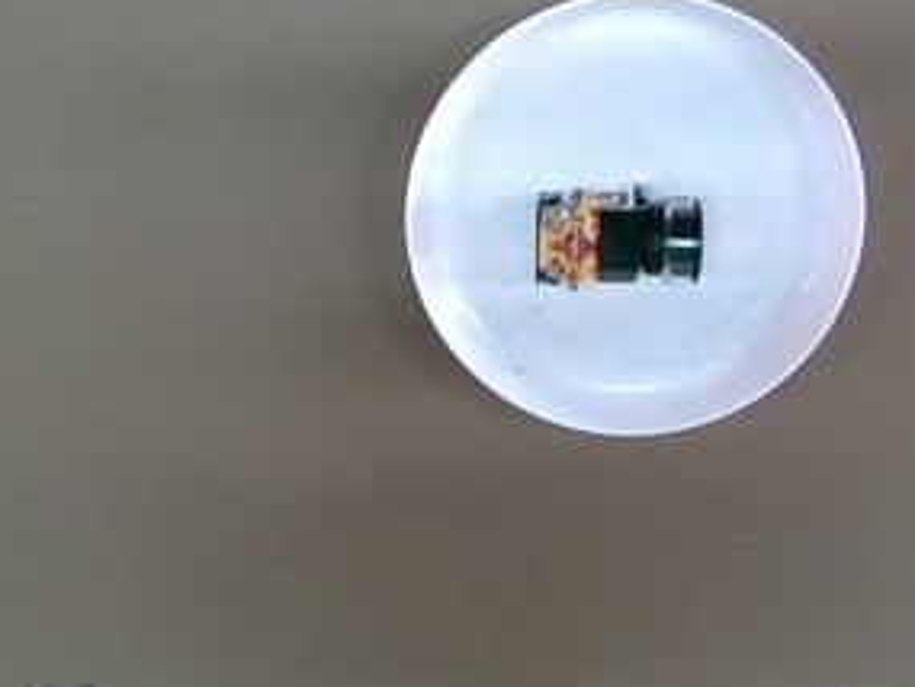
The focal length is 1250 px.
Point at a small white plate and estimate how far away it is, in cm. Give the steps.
Position in the image: (650, 88)
Endpoints: (475, 371), (795, 51)
Size in the image = √((795 - 475)² + (371 - 51)²) = 453 px
True size ≈ 18.4 cm
Depth = focal length · true size / size in the image = 1250 · 18.4 / 453 = 50.8 cm
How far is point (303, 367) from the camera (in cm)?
53.5
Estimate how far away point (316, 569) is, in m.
0.564
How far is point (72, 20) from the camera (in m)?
0.489
